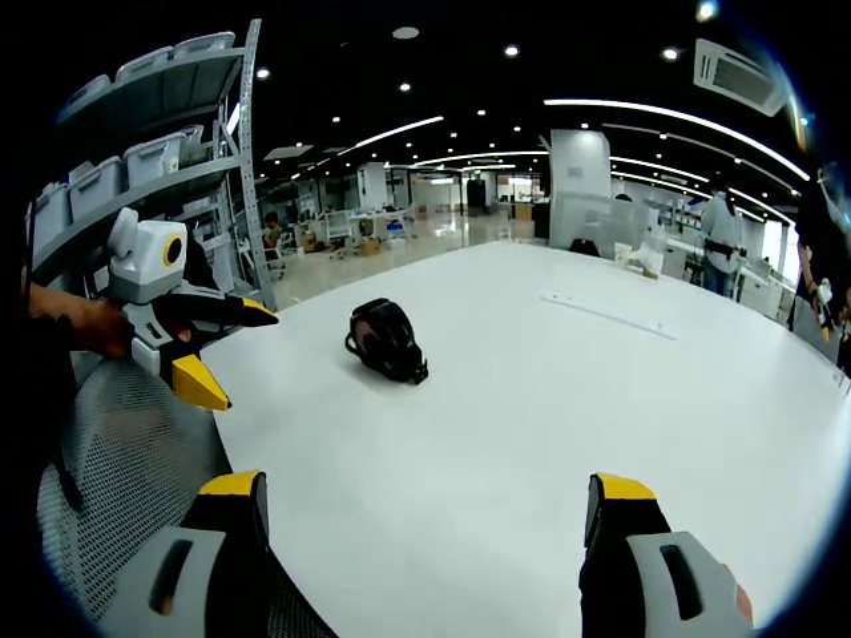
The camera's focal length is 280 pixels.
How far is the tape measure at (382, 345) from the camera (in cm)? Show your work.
Physical size ≈ 9.7 cm
Endpoints: (365, 303), (396, 380)
Apparent size = sqrt((396 - 365)^2 + (380 - 303)^2) = 83 px
Distance = focal length * physical size / apparent size = 280 * 9.7 / 83 = 32.7 cm
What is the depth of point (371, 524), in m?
0.17
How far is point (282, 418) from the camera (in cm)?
27.8
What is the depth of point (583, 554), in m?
0.13
